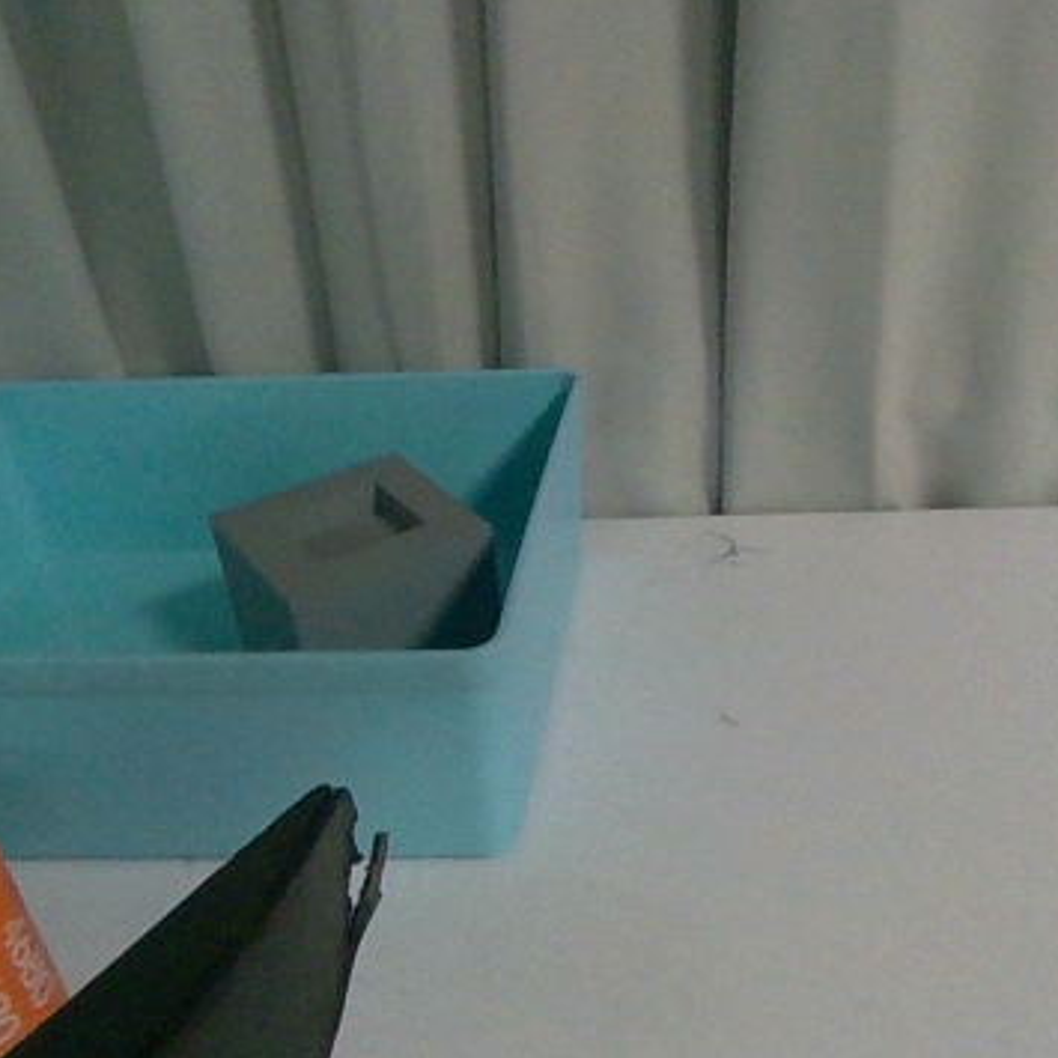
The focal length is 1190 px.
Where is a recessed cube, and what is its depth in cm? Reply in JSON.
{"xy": [365, 558], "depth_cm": 48.3}
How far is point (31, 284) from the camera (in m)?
0.594
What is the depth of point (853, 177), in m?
0.554
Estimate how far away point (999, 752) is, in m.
0.503
